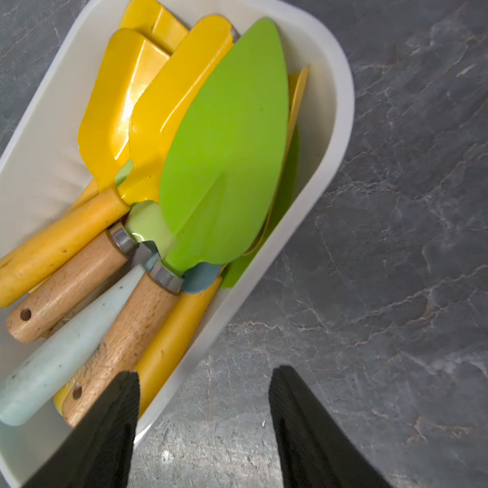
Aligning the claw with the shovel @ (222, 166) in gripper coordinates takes 0.8 cm to the right and 5.7 cm up.
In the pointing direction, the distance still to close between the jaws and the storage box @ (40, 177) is 12.0 cm.
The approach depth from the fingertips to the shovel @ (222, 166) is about 7.0 cm.
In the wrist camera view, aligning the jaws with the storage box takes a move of 11.3 cm to the left and 3.9 cm up.
